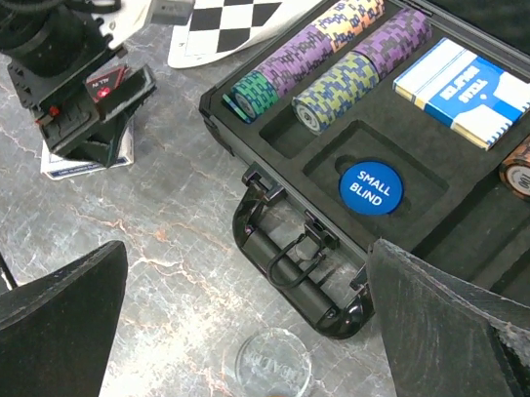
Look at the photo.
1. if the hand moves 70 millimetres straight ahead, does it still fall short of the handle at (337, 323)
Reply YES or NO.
NO
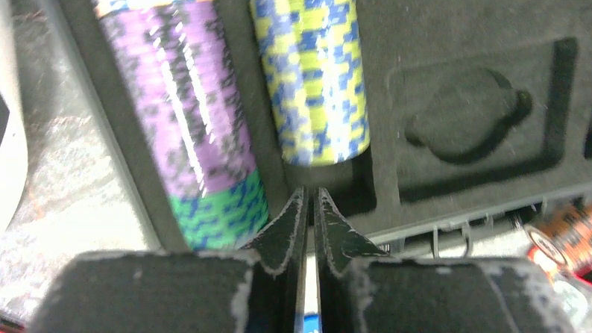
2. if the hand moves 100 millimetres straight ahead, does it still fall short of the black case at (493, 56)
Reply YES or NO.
NO
